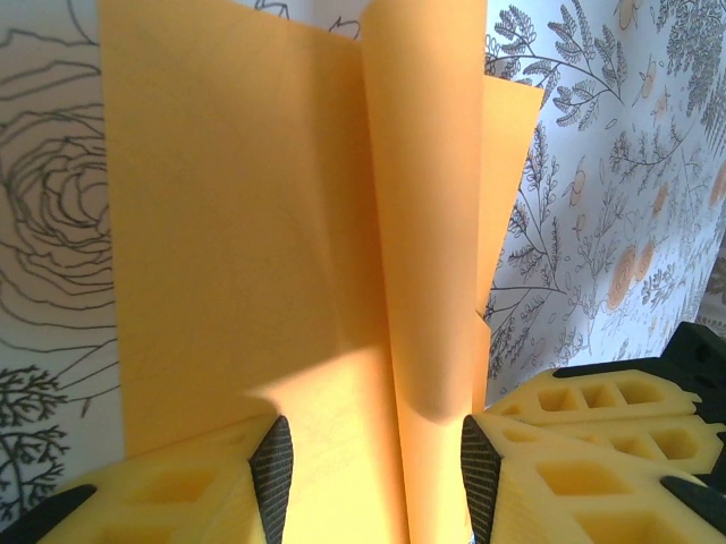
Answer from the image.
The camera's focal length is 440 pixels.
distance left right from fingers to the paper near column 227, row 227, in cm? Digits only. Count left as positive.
2.5

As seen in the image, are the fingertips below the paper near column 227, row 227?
yes

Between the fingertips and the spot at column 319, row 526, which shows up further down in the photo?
the spot at column 319, row 526

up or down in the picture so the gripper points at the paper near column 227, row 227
up

